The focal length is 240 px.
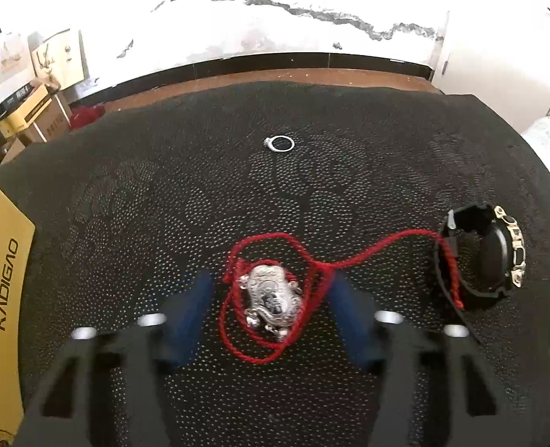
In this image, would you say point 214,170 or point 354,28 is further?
point 354,28

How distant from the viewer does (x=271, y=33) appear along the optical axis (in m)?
1.020

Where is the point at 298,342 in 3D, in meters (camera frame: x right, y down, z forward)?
(0.012, 0.059, 0.109)

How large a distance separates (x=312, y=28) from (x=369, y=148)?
4.338ft

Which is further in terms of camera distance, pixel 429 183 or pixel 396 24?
pixel 396 24

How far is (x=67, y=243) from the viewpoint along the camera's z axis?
0.134m

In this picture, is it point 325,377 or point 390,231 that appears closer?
point 325,377

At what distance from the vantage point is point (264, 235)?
0.461 ft

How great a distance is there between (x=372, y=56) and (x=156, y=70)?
1.321 meters

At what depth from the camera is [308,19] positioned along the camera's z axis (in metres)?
0.966

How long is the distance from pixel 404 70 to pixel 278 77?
915 mm

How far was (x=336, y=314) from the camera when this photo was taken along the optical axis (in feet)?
0.314

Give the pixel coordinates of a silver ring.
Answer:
(281, 143)

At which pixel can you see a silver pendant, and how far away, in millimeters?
[271, 297], 112 millimeters

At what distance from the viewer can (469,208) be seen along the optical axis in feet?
0.374

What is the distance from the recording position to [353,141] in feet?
0.609

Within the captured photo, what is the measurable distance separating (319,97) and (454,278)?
209 millimetres

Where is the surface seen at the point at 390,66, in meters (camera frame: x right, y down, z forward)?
(0.780, -1.024, 1.222)

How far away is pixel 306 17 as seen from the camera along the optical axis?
0.955m
